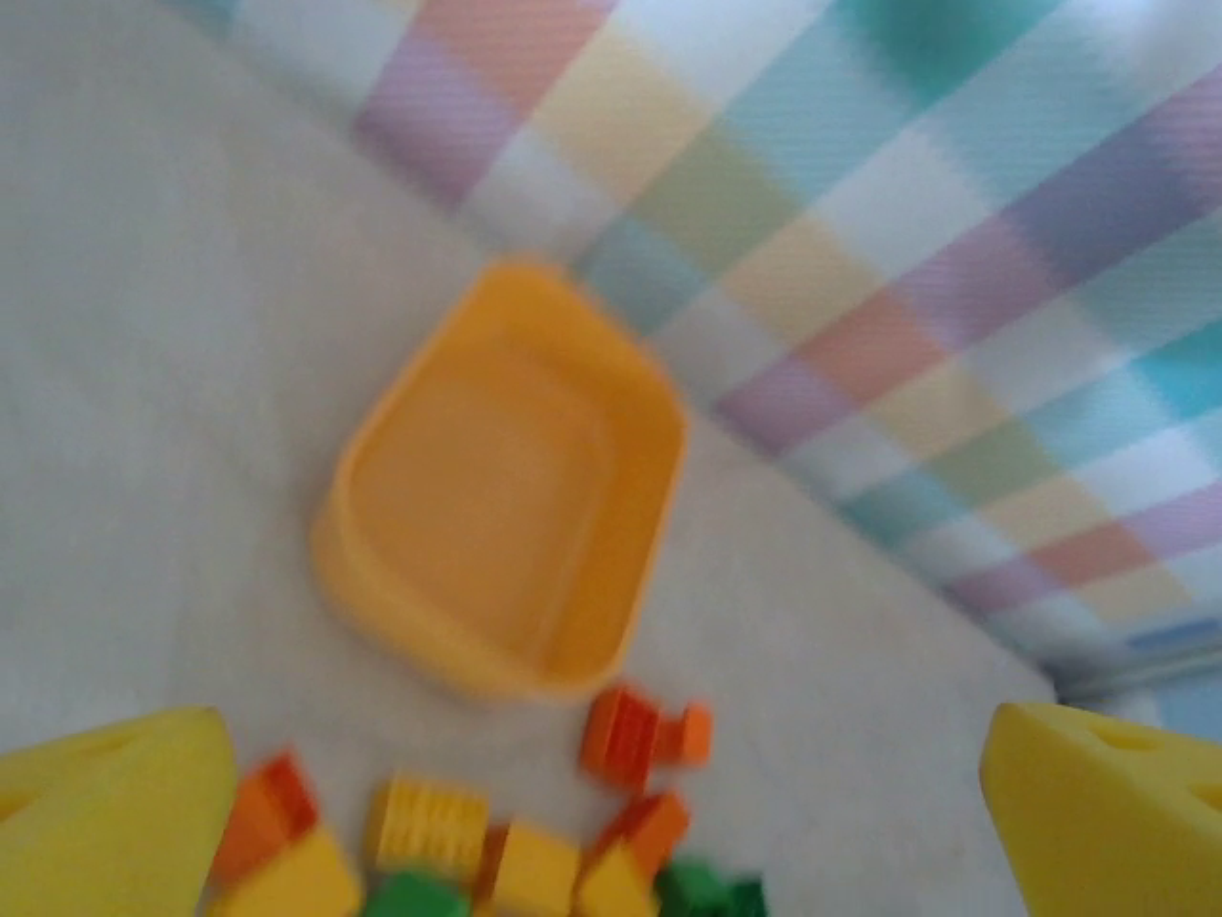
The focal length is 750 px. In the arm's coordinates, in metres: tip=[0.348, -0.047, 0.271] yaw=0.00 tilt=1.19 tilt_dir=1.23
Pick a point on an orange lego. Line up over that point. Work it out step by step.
Orange lego: pixel (652, 826)
Spot straight below the gripper: (117, 897)
Error right in the image ≈ 0.217 m
Error up in the image ≈ 0.040 m
Image right, in the arm's axes = (cos(yaw), sin(yaw)) = (cos(0.00), sin(0.00)) = (1.000, 0.000)
Image up, in the arm's axes = (-sin(yaw), cos(yaw)) = (0.000, 1.000)
Move = error right × image right + error up × image up = 0.217 × (1.000, 0.000) + 0.040 × (0.000, 1.000) = (0.217, 0.040) m
Target = tip + move = (0.348, -0.047) + (0.217, 0.040) = (0.565, -0.007) m
Distance to move = √(0.217² + 0.040²) = 0.221 m
Lined up already (within 0.02 m)? 0.221 ≥ 0.02, so no
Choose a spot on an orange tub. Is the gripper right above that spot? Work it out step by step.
Orange tub: pixel (489, 520)
Spot straight below the gripper: (117, 897)
Error right in the image ≈ 0.124 m
Error up in the image ≈ 0.189 m
Image right, in the arm's axes = (cos(yaw), sin(yaw)) = (cos(0.00), sin(0.00)) = (1.000, 0.000)
Image up, in the arm's axes = (-sin(yaw), cos(yaw)) = (0.000, 1.000)
Move = error right × image right + error up × image up = 0.124 × (1.000, 0.000) + 0.189 × (0.000, 1.000) = (0.124, 0.189) m
Target = tip + move = (0.348, -0.047) + (0.124, 0.189) = (0.472, 0.142) m
Distance to move = √(0.124² + 0.189²) = 0.226 m
Lined up (within 0.02 m)? 0.226 ≥ 0.02, so no
